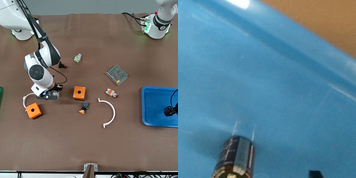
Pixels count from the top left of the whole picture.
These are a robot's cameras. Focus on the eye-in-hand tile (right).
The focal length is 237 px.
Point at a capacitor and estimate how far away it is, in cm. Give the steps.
Location: (235, 167)
Endpoints: (217, 162), (252, 174)
Size in the image = sqrt((252 - 217)^2 + (174 - 162)^2) = 37 px
Actual size ≈ 2.8 cm
Depth = focal length * actual size / size in the image = 237 * 2.8 / 37 = 17.9 cm
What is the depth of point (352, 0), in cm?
17.4
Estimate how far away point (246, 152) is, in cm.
19.0
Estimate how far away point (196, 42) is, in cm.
18.7
